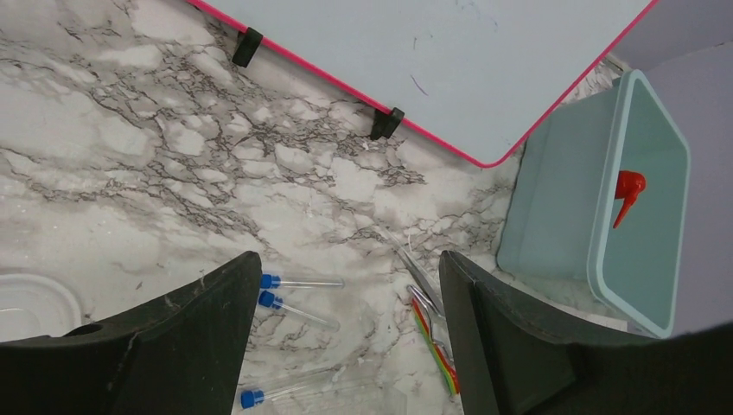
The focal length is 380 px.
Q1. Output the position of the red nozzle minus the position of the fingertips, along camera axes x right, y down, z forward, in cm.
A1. (31.0, -5.3, 27.9)

